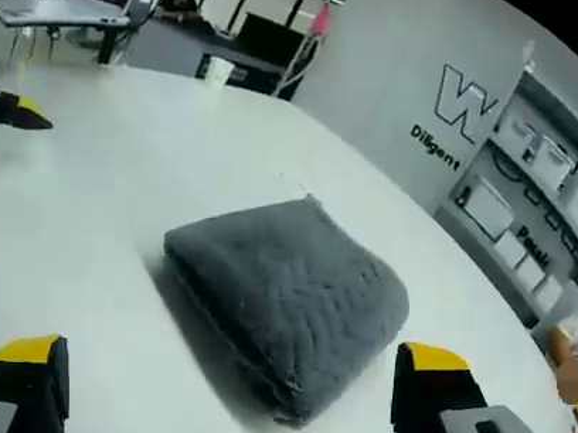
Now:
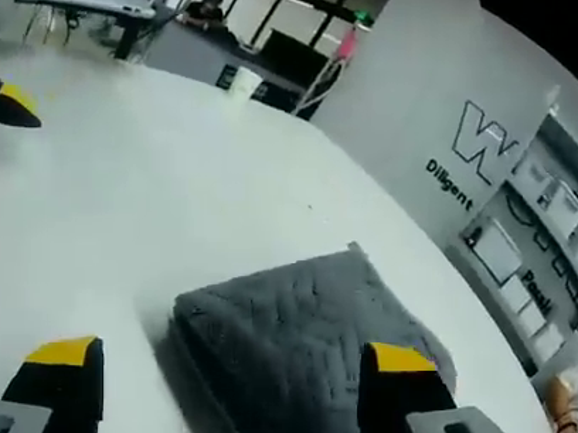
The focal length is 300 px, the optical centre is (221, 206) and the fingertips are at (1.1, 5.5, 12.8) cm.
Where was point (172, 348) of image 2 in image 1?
[166, 278]
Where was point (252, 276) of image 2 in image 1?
[223, 218]
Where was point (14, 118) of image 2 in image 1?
[32, 123]
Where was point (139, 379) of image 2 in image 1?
[142, 304]
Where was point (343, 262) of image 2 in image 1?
[298, 208]
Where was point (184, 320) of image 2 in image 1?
[173, 249]
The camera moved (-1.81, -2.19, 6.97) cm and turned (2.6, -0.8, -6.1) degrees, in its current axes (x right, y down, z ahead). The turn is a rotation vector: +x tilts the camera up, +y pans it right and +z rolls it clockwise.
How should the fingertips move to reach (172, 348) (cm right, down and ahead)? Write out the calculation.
Match in image 1: (166, 278)
Lens distortion: too large to triangulate
Depth by eye ≈ 17.1 cm
Right of the camera ≈ -3.1 cm
Down from the camera ≈ 8.9 cm
Offset = (right, down, depth) − fingertips = (-3.1, 8.9, 17.1) − (1.1, 5.5, 12.8) = (-4.2, 3.4, 4.3) cm
Between the fingers? no
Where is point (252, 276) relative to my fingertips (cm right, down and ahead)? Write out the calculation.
Match in image 1: (223, 218)
Lens distortion: small
Without the rotation = (223, 218) rotated by (-2.6, 0.8, 6.1) degrees = (225, 232)
Parallax in y = 232 − 276 = -44 px
Pixels from centre = 232 − 206 = 26 px
Depth = (focal length × move down − pixels from centre × move ahead) ÷ parallax = (300 × (-2.19) − 26 × 6.97) ÷ (-44) = (-657 − 181.22) ÷ (-44) = -838.22 ÷ (-44) = 19.1 cm
Right of the camera = (x − centre x) × depth ÷ focal length = (252 − 221) × 19.1 ÷ 300 = 2.0 cm
Down from the camera = (y − centre y) × depth ÷ focal length = (276 − 206) × 19.1 ÷ 300 = 4.5 cm
Offset = (right, down, depth) − fingertips = (2.0, 4.5, 19.1) − (1.1, 5.5, 12.8) = (0.9, -1.0, 6.3) cm
Between the fingers? no
